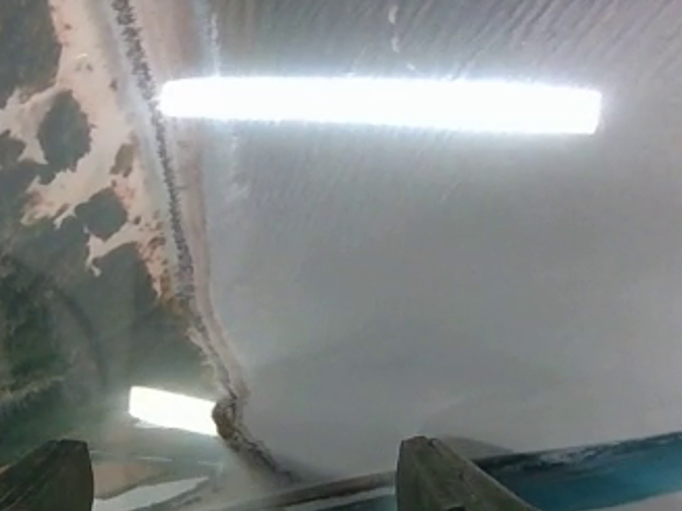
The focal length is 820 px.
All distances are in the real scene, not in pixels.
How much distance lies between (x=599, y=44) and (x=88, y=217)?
0.356 feet

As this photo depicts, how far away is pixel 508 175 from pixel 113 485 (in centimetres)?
11.0

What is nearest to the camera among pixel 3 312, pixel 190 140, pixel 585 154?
pixel 585 154

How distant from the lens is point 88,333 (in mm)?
180

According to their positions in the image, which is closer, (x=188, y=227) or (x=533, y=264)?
(x=533, y=264)

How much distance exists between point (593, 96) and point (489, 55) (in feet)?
0.062

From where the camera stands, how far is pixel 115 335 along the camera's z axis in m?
0.177

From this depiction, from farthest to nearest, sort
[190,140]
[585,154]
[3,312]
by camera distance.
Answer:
[3,312], [190,140], [585,154]

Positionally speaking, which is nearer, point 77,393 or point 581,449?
point 581,449

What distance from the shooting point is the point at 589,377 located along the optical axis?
0.464 ft

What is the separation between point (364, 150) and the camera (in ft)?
0.511

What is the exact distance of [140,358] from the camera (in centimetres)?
17.5

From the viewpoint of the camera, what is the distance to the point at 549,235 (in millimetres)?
144

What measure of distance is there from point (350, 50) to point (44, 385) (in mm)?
103

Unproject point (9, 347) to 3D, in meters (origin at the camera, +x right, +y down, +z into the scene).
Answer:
(-0.080, 0.022, 0.190)

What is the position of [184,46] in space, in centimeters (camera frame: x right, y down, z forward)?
(-3.2, -4.2, 16.9)

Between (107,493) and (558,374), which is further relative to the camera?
(107,493)

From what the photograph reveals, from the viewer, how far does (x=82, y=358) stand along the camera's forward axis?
0.595 ft

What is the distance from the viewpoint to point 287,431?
0.534 feet

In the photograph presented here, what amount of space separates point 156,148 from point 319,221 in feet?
0.130

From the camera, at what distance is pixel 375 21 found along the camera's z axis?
0.507 ft

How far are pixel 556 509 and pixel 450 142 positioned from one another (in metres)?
0.068

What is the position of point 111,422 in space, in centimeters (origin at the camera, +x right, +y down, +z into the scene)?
(-5.2, 3.8, 17.9)
